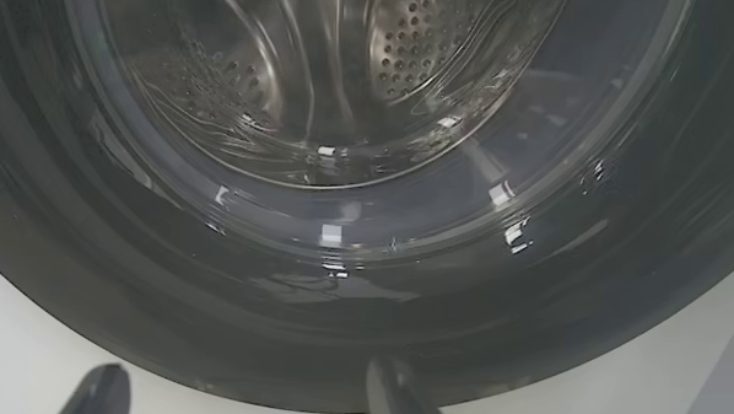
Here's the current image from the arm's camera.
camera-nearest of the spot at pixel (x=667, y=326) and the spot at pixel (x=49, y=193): spot at pixel (x=49, y=193)
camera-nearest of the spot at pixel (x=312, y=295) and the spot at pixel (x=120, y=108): spot at pixel (x=120, y=108)
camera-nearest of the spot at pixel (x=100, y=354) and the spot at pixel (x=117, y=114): spot at pixel (x=117, y=114)
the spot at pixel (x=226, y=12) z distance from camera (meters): 0.335
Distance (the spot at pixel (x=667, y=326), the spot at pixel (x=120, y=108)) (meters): 0.386
